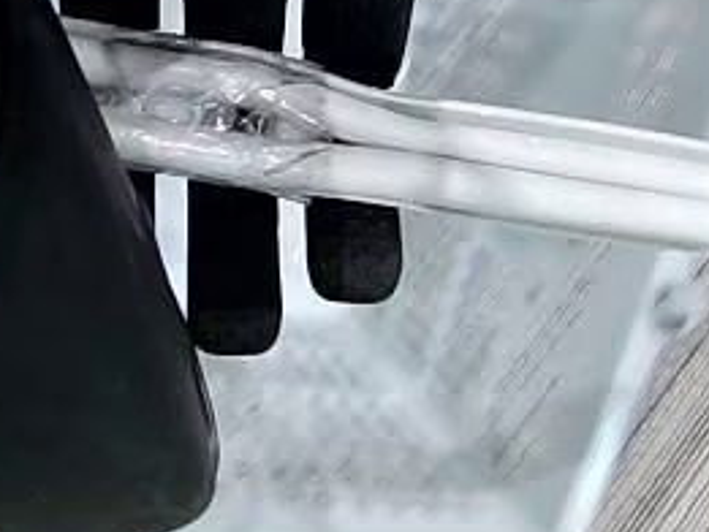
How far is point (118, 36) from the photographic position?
9.6 centimetres

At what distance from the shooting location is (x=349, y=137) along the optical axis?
0.104 meters

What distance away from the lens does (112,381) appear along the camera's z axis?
0.076 meters

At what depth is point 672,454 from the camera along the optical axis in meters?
0.658

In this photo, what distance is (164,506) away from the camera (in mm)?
92

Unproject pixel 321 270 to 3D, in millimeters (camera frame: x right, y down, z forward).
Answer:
(-5, 0, 134)

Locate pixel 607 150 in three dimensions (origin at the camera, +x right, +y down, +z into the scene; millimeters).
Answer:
(33, -16, 119)

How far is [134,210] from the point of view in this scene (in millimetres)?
74

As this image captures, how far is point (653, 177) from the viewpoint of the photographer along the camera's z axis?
12.0 centimetres

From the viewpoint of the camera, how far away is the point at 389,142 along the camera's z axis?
0.106 m

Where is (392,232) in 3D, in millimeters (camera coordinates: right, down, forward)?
(5, -5, 129)

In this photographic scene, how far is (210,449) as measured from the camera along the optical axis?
0.098m
